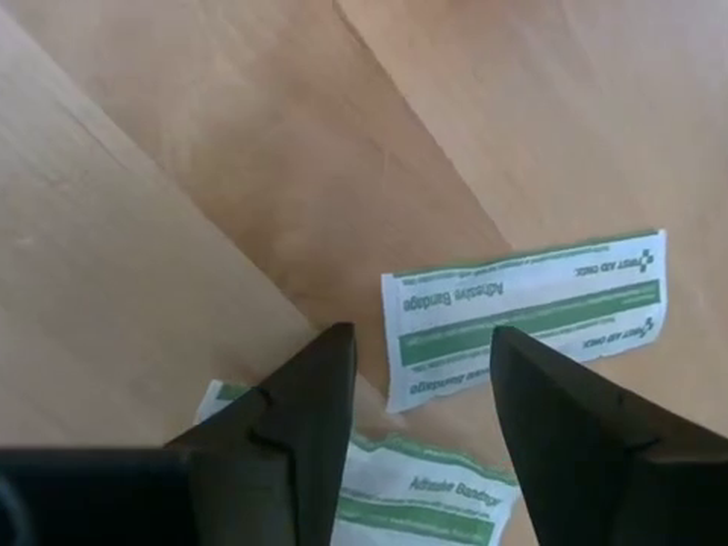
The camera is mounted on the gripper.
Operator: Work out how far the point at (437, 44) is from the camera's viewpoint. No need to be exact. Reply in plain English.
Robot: The distance from the camera to the point at (437, 44) is 10 centimeters.
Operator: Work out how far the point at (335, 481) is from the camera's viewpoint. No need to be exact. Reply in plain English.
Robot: The distance from the camera to the point at (335, 481) is 8 centimeters.
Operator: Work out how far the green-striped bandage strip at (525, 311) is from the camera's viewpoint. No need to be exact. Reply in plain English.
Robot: The distance from the camera to the green-striped bandage strip at (525, 311) is 12 centimeters.
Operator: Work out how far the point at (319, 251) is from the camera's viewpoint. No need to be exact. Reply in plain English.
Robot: The distance from the camera to the point at (319, 251) is 10 centimeters.
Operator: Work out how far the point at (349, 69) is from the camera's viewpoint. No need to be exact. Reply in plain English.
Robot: The distance from the camera to the point at (349, 69) is 10 centimeters.
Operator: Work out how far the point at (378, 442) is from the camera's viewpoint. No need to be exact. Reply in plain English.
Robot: The distance from the camera to the point at (378, 442) is 11 centimeters.
